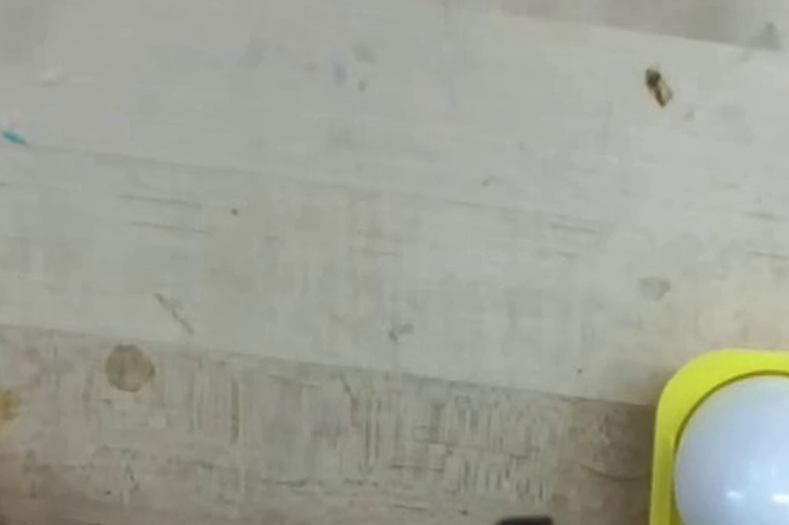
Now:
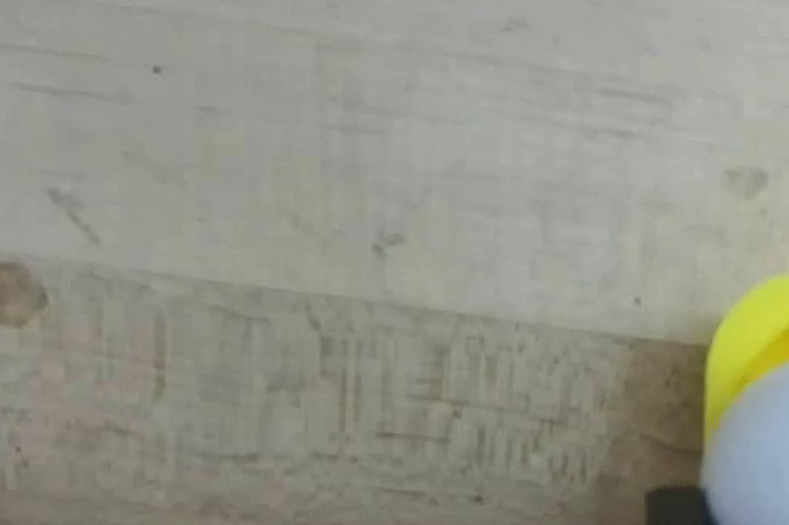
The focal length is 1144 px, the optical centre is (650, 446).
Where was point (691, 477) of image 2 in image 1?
[621, 496]
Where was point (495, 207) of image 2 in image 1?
[476, 306]
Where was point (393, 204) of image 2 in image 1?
[403, 304]
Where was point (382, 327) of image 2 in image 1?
[396, 391]
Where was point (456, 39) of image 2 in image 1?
[447, 190]
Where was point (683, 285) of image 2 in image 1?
[612, 360]
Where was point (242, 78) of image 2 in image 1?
[295, 217]
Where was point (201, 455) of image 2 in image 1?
[265, 482]
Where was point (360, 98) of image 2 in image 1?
[380, 231]
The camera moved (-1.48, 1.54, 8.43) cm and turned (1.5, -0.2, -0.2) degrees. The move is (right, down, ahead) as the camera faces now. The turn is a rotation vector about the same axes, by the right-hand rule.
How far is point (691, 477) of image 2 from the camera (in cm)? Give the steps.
In image 1: (621, 496)
Lens distortion: small
With the camera's turn undone = (621, 496) rotated by (-1.5, 0.2, 0.2) degrees = (625, 526)
Disparity in x = 625 - 691 = -66 px
Pixels from centre = 625 - 650 = -25 px
Depth = (focal length * move right - pixels from centre * move ahead) / disparity = (1144 * (-1.48) - (-25) * 8.43) / (-66) = (-1693.12 - (-210.75)) / (-66) = -1482.37 / (-66) = 22.5 cm
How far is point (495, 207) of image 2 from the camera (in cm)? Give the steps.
In image 1: (476, 306)
Lens distortion: small
With the camera's turn undone = (476, 306) rotated by (-1.5, 0.2, 0.2) degrees = (481, 336)
Disparity in y = 336 - 207 = 129 px
Pixels from centre = 336 - 446 = -110 px
Depth = (focal length * move down - pixels from centre * move ahead) / disparity = (1144 * 1.54 - (-110) * 8.43) / 129 = (1761.76 - (-927.3)) / 129 = 2689.06 / 129 = 20.8 cm
